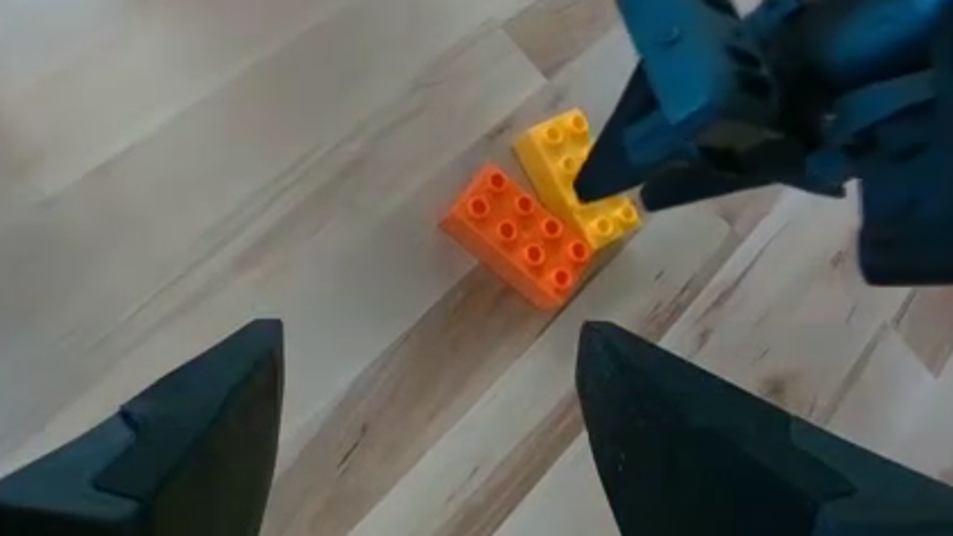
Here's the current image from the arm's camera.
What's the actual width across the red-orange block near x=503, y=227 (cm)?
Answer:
approximately 3.6 centimetres
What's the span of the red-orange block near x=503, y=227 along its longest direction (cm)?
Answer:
approximately 6.4 centimetres
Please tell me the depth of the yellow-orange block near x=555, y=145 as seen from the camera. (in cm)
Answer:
approximately 34.1 centimetres
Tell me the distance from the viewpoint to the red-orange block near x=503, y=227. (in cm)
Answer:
approximately 32.3 centimetres
